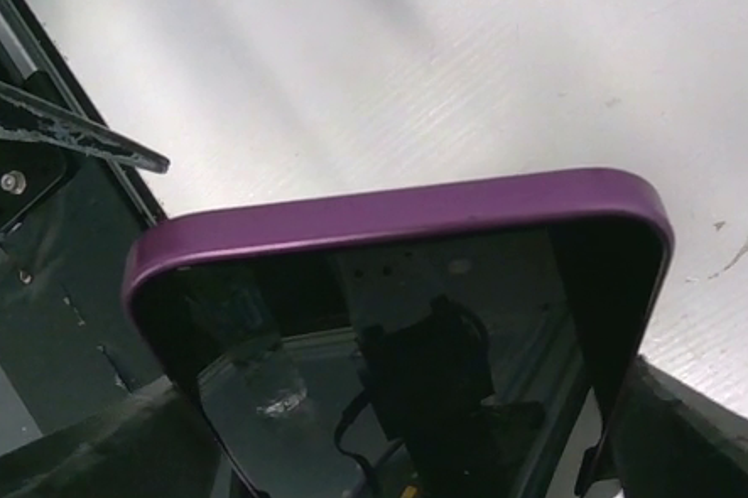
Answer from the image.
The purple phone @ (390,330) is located 2.0 in from the end effector's fingertips.
